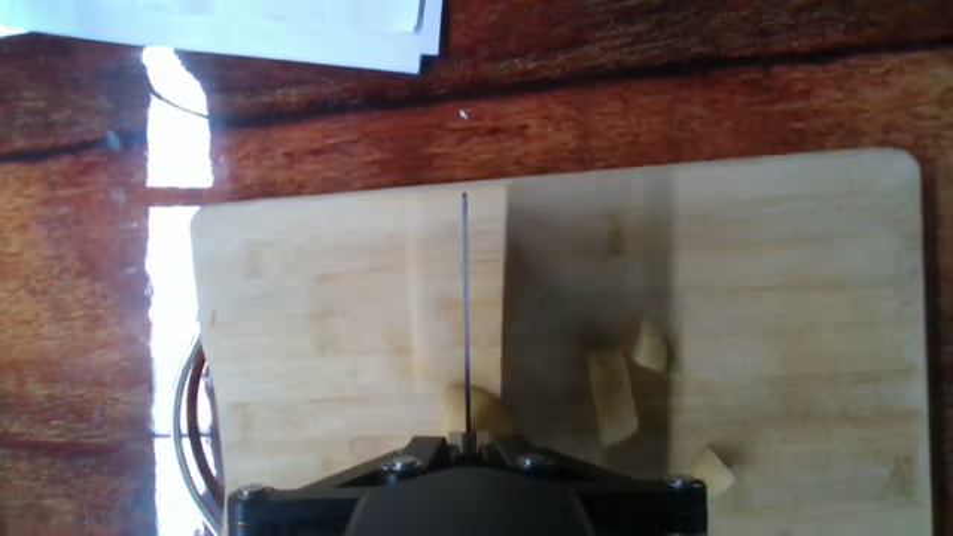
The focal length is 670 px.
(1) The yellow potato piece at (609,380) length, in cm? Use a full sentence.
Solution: At its longest, the yellow potato piece at (609,380) measures roughly 4.0 cm.
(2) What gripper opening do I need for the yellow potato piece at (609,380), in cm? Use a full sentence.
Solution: The true width of the yellow potato piece at (609,380) is 1.7 cm.
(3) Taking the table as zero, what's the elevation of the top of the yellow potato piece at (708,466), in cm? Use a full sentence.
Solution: The top of the yellow potato piece at (708,466) is 1.8 cm above the table.
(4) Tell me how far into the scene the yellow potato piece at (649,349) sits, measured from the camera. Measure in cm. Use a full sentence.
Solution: In this image, the depth of the yellow potato piece at (649,349) is roughly 30.3 cm.
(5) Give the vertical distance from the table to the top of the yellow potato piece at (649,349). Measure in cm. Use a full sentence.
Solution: Measured up from the table, the highest point of the yellow potato piece at (649,349) is at 2.3 cm.
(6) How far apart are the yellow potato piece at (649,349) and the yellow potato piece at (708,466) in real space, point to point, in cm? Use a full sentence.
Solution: distance from the yellow potato piece at (649,349) to the yellow potato piece at (708,466) is roughly 6.1 cm
